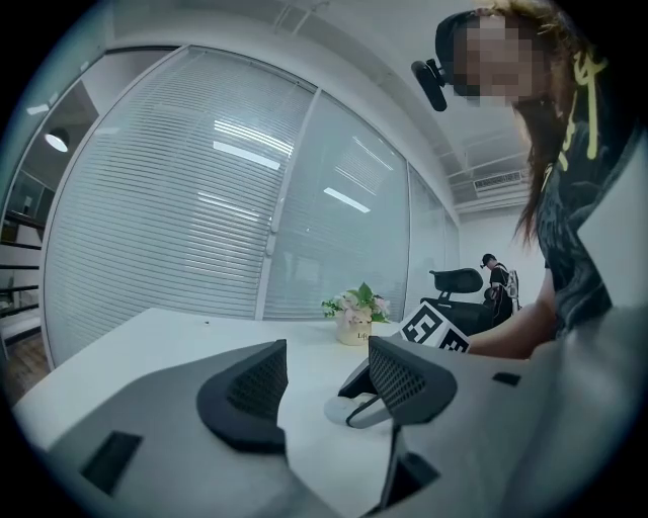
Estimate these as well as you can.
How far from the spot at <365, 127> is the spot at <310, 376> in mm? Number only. 1555
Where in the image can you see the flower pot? <354, 316>
